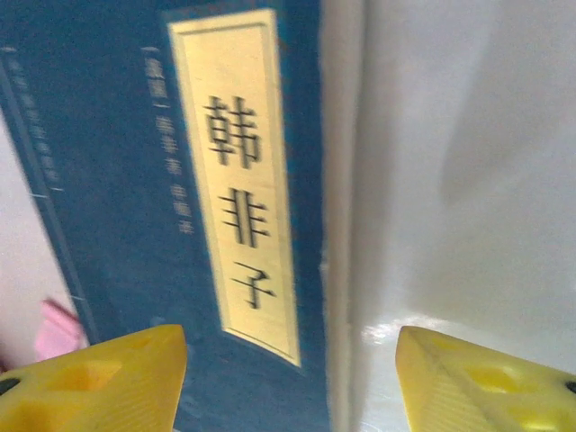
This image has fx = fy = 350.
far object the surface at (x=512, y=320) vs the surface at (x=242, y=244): the surface at (x=242, y=244)
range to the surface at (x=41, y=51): 112 millimeters
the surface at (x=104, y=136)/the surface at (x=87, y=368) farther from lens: the surface at (x=104, y=136)
